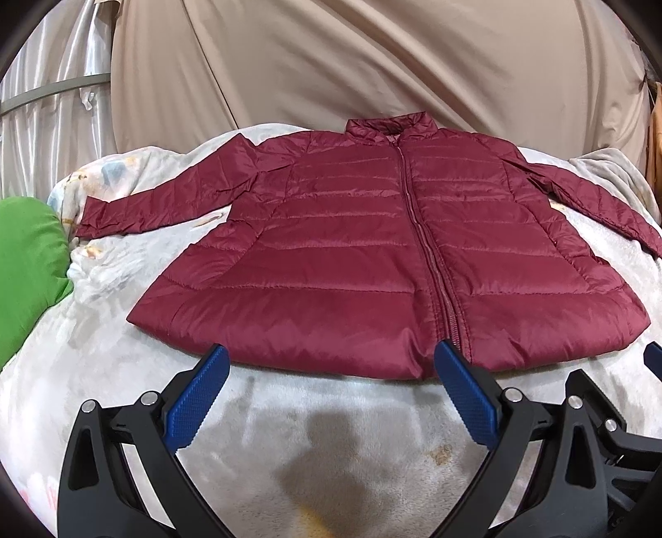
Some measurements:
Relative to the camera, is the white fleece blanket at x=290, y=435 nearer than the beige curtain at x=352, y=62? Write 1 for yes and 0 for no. 1
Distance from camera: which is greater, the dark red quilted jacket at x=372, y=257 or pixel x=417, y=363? Farther: the dark red quilted jacket at x=372, y=257
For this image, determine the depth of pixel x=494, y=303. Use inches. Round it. Its depth is about 6in.
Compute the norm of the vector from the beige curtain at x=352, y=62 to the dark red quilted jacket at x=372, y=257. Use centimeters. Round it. It comes to 46cm.
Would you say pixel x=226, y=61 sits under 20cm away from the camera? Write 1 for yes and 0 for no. 0
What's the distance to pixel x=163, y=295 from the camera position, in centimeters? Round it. About 20cm from the camera.
